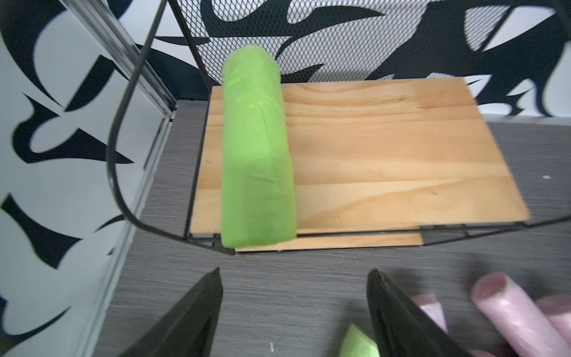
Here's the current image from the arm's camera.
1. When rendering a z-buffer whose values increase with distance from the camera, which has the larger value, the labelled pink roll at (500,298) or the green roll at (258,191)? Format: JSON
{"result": "the labelled pink roll"}
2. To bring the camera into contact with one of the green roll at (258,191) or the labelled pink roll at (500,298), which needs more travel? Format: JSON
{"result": "the labelled pink roll"}
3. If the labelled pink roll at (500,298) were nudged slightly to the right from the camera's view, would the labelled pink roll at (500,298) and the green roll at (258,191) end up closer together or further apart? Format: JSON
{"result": "further apart"}
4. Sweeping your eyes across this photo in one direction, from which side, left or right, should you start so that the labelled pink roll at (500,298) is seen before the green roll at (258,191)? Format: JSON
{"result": "right"}
